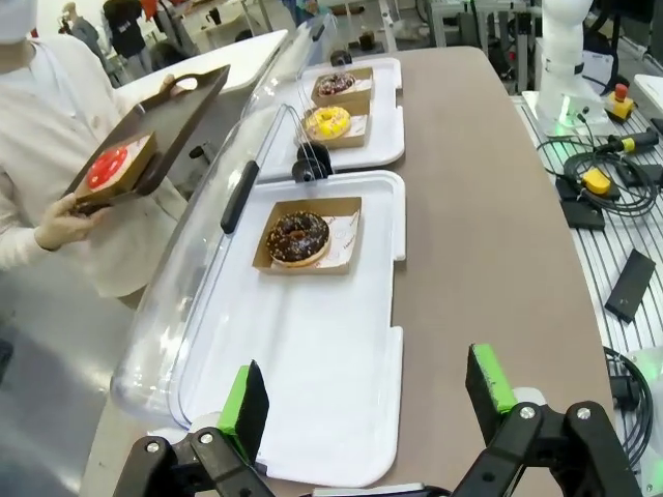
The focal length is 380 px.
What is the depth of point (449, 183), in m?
0.574
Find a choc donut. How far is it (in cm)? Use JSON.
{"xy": [297, 236], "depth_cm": 53.3}
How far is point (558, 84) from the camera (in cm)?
74.2
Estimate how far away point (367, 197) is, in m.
0.580
